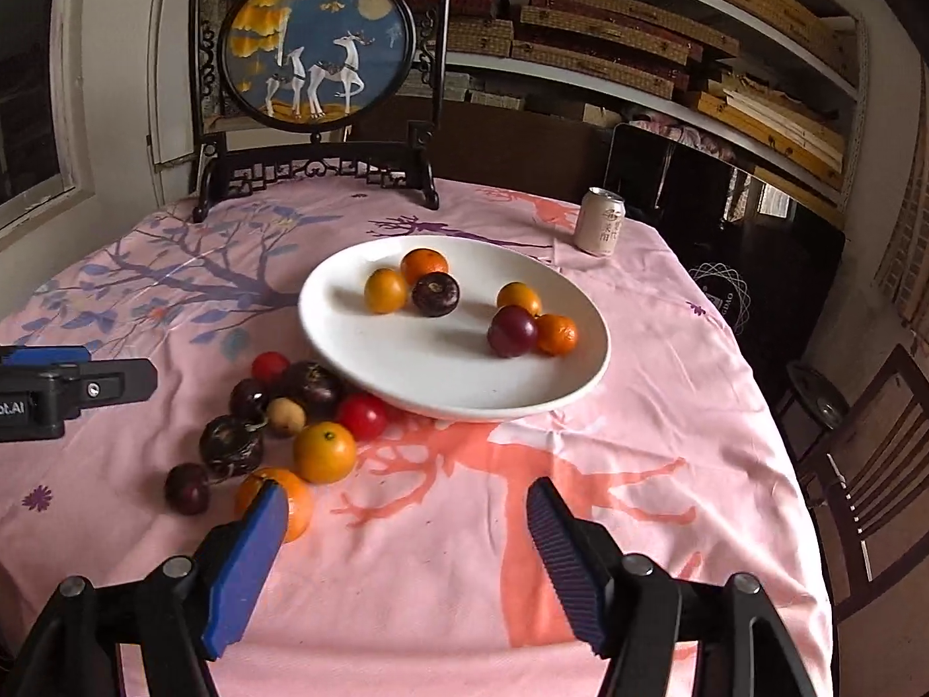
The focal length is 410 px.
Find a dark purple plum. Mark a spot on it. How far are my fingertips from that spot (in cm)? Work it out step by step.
Where the fingertips would meet: pixel (413, 492), depth ≈ 12.9 cm
Dark purple plum: pixel (435, 293), depth ≈ 34.2 cm
Forward = object depth − fingertip depth = 34.2 − 12.9 = 21.3 cm
Right of the fingertips ≈ 2.0 cm
Down from the fingertips ≈ -11.1 cm
Distance = √(forward² + right² + down²) = √(21.3² + 2.0² + (-11.1)²) = 24.1 cm
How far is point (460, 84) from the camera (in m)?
1.085
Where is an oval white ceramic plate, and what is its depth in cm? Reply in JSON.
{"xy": [574, 384], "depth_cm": 27.3}
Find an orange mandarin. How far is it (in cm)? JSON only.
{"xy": [300, 500], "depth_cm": 19.5}
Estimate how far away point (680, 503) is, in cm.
22.0
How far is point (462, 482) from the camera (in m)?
0.237
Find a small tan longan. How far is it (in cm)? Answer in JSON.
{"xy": [285, 416], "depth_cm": 24.2}
